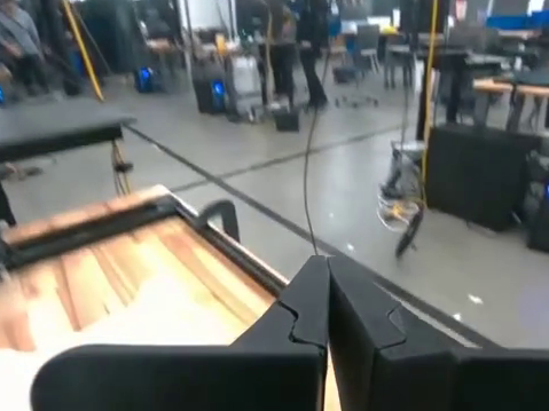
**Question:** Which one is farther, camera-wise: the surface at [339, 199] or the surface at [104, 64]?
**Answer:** The surface at [104, 64].

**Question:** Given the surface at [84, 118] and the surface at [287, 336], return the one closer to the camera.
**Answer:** The surface at [287, 336].

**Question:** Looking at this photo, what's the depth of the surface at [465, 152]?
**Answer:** Approx. 2.45 m.

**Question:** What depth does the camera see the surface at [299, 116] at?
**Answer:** Approx. 5.33 m.

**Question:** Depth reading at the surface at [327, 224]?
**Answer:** Approx. 2.67 m.

